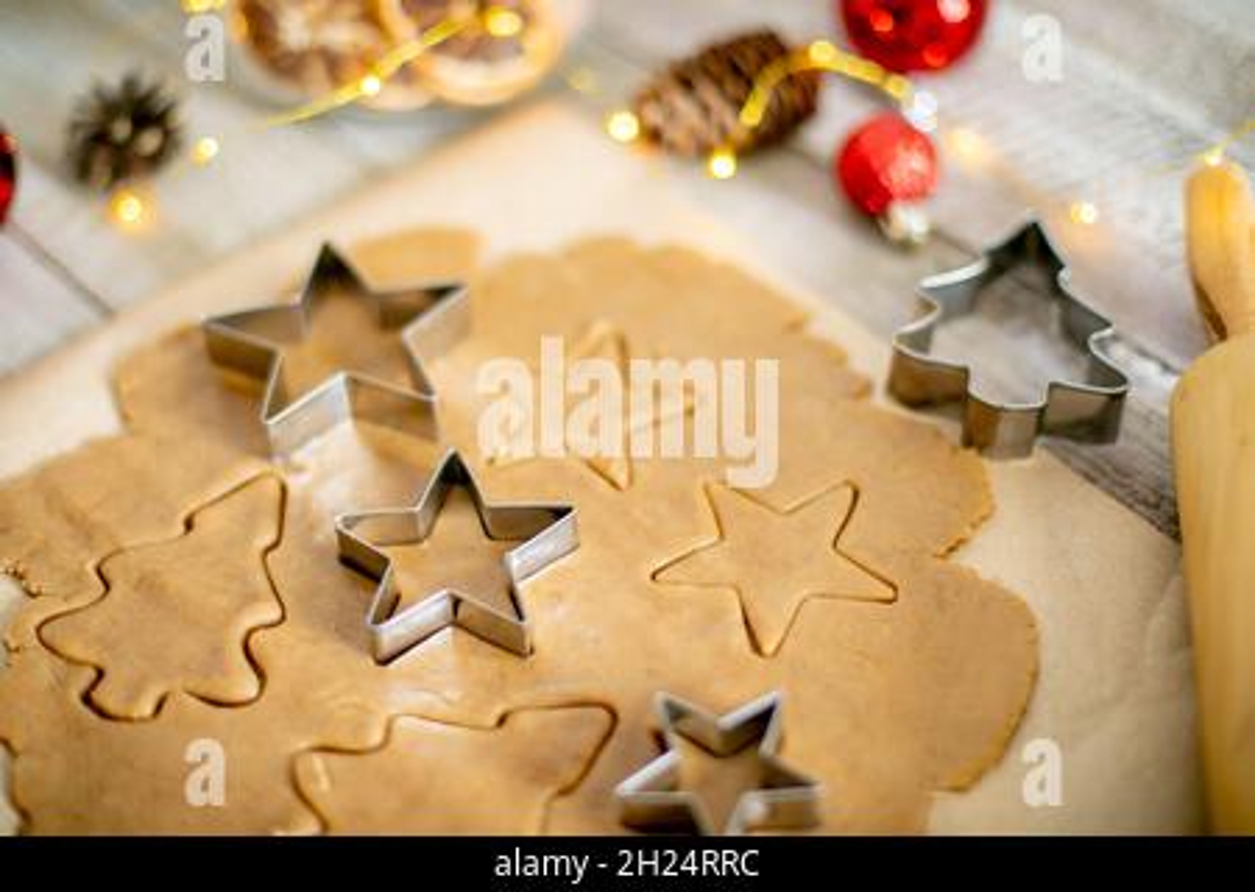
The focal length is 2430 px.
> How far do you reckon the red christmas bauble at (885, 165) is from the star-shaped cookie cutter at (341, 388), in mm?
~188 millimeters
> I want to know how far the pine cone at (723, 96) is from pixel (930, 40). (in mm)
72 millimeters or so.
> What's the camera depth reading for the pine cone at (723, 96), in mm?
About 809 millimeters from the camera.
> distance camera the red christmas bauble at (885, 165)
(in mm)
772 millimeters or so.
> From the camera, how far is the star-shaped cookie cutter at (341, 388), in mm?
It's roughly 727 millimeters from the lens.
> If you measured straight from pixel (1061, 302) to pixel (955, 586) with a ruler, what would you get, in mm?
roughly 115 millimeters
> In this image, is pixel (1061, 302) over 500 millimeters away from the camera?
Yes.
